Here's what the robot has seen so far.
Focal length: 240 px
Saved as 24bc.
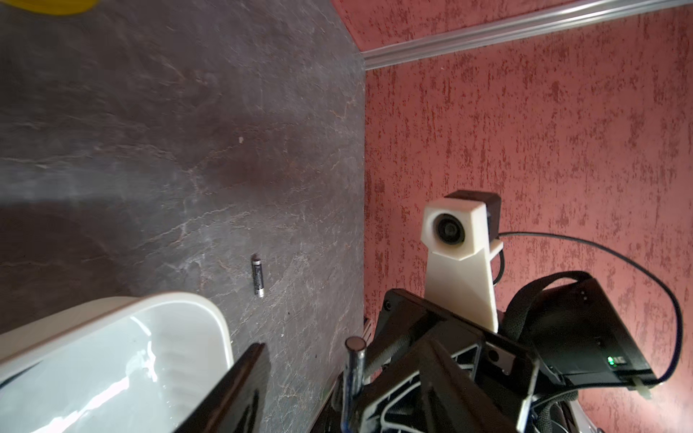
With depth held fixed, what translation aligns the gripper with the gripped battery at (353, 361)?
Right by 0.4 cm, down by 1.0 cm.
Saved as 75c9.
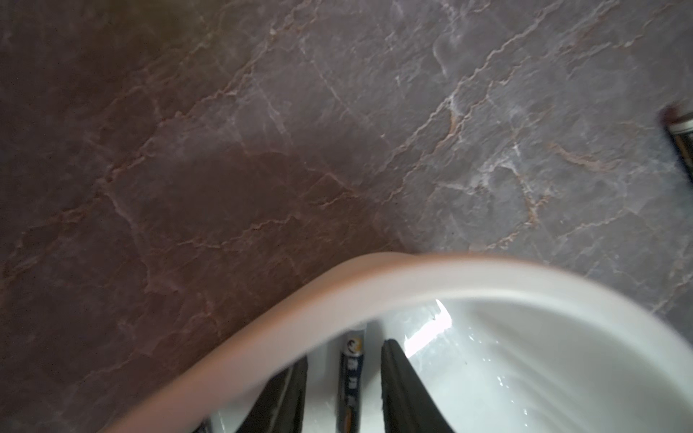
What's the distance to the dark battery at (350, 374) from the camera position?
9.6 cm.
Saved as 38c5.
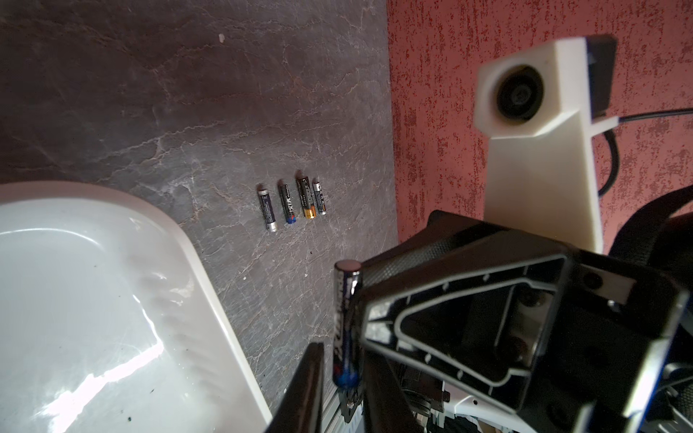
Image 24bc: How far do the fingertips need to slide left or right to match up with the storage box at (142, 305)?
Left by 10.0 cm.
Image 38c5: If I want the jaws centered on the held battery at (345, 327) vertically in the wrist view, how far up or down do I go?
Up by 1.9 cm.
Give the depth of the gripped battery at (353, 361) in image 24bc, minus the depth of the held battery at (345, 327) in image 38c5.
2.0 cm.
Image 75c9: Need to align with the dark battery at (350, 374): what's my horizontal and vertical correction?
Right by 0.2 cm, down by 0.8 cm.
